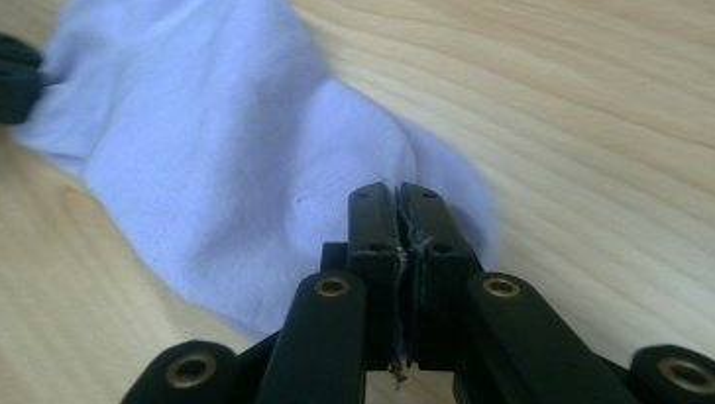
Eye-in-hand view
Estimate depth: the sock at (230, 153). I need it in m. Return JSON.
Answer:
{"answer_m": 0.11}
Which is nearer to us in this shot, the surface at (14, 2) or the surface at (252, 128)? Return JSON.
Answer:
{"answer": "surface at (252, 128)"}
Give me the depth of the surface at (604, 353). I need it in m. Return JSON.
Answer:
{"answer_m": 0.11}
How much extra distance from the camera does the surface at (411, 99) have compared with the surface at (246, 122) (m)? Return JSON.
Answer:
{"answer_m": 0.03}
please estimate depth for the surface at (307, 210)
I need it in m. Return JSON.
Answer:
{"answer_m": 0.11}
